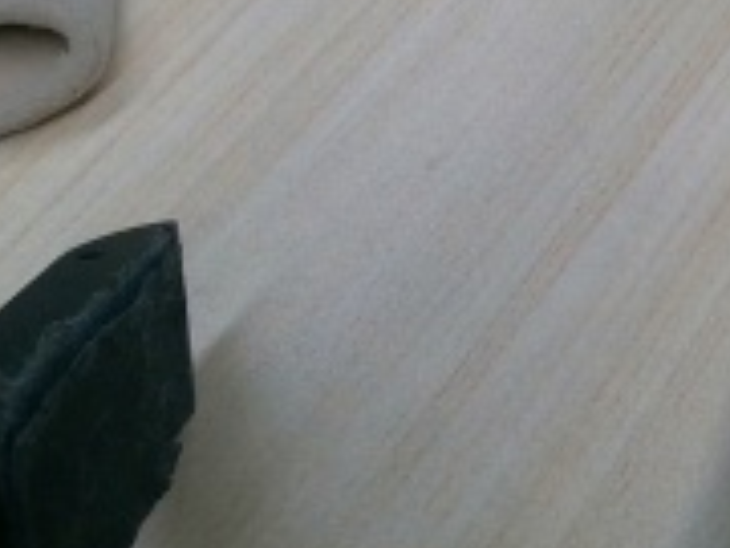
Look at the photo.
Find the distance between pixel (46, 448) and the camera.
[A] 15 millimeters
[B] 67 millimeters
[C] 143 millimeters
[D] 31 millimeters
[B]
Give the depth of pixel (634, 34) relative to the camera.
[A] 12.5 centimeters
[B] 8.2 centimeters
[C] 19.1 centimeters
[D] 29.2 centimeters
[A]
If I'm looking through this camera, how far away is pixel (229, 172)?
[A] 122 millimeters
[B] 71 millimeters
[A]
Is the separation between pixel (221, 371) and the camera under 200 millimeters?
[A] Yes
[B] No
[A]
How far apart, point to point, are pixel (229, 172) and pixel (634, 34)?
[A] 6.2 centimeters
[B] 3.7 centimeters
[A]
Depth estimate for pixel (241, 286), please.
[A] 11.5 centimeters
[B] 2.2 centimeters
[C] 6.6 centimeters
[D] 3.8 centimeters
[A]
